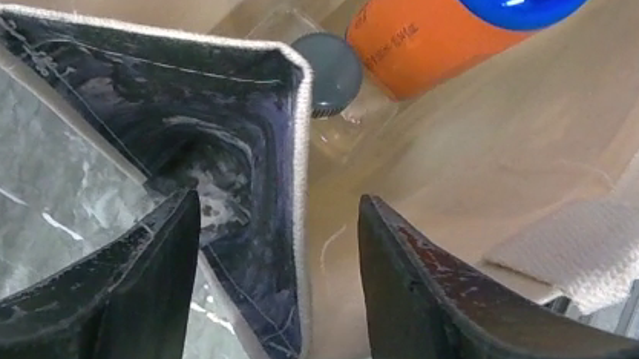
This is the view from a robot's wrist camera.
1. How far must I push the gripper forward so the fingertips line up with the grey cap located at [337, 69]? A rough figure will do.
4 inches.
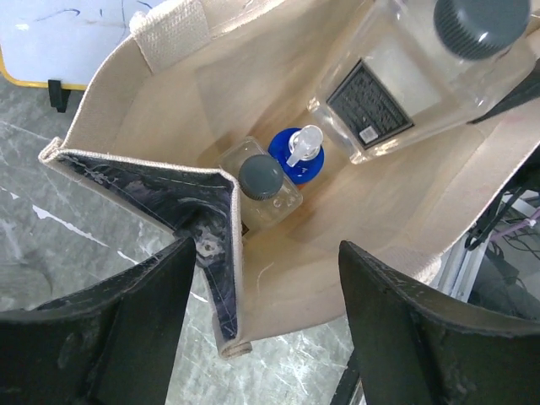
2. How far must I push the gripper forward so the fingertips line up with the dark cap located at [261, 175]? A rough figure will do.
4 inches.
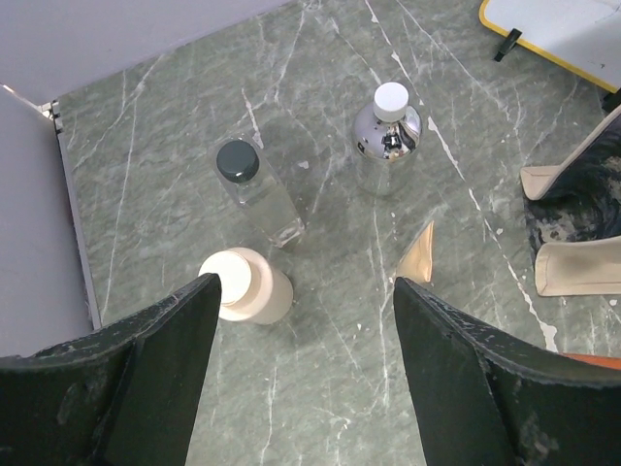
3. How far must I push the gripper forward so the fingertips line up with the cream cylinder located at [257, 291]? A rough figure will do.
4 inches.
